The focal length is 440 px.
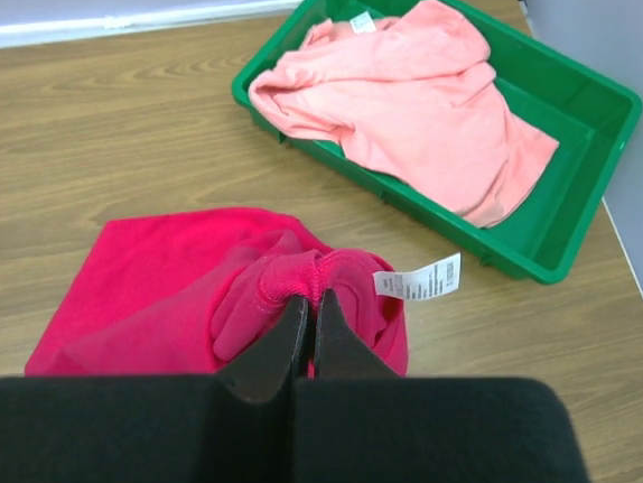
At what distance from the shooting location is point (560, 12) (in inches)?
21.87

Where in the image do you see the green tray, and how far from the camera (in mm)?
(577, 184), 465 mm

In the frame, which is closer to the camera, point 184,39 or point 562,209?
point 562,209

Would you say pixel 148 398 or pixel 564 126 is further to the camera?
pixel 564 126

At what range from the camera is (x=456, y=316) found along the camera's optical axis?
0.44 m

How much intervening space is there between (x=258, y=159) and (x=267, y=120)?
2.72 inches

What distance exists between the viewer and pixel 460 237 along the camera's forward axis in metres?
0.43

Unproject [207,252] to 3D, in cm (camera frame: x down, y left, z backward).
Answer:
(1.0, 10.6, -41.6)

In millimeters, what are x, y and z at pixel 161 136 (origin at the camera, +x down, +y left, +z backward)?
(-117, 177, -490)

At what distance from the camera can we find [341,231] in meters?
0.46

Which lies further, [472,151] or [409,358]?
[472,151]

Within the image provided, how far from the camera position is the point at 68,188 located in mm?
468

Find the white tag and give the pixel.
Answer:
(419, 280)

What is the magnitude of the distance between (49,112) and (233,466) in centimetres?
56.3

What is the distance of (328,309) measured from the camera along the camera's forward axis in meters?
0.12

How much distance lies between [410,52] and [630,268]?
340 millimetres

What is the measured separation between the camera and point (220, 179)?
1.563ft

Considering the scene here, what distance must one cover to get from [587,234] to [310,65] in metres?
0.36

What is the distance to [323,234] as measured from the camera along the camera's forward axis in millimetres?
461
